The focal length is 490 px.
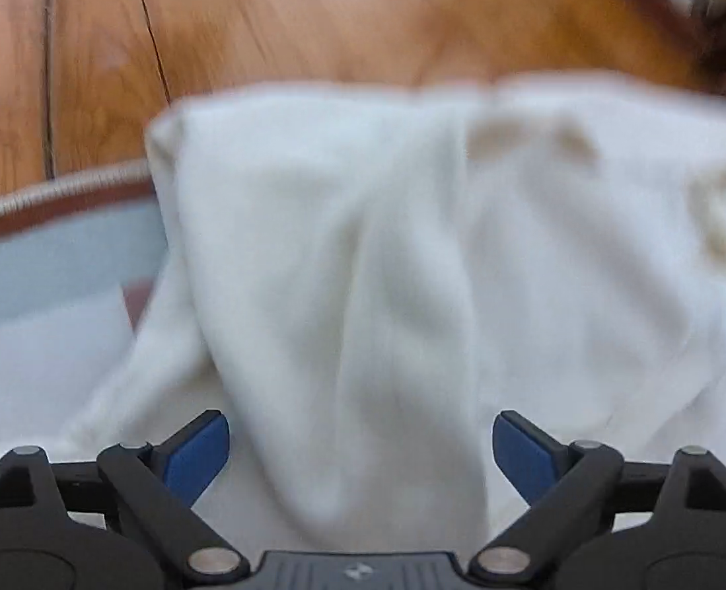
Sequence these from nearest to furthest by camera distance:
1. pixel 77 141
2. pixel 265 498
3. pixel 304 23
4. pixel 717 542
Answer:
pixel 717 542 < pixel 265 498 < pixel 77 141 < pixel 304 23

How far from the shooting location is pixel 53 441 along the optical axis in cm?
12.9

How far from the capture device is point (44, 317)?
143 mm

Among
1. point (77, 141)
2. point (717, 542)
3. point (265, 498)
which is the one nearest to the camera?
point (717, 542)

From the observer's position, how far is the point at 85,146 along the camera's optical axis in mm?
176

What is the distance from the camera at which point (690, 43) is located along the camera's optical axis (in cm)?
68.1

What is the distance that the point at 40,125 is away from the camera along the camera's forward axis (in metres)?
0.17

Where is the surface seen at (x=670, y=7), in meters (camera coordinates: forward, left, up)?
(0.686, -0.595, 0.557)

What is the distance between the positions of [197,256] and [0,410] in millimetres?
86

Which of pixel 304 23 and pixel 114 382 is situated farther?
pixel 304 23

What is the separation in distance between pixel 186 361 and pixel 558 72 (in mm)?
389

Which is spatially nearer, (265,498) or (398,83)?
(265,498)

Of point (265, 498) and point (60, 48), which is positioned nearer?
point (265, 498)

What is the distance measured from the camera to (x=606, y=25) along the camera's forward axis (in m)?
0.54

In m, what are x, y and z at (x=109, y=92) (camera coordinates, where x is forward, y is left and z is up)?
(0.192, 0.117, 0.094)

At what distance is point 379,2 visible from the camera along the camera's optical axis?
31.1cm

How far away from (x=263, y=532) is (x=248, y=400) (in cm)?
4.1

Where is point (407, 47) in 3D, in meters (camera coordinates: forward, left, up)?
(0.293, -0.030, 0.163)

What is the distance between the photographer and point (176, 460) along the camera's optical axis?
0.10m

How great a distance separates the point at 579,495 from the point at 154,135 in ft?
0.62

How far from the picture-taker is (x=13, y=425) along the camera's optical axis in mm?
124

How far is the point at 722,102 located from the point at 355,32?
684 millimetres

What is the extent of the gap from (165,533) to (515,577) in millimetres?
51
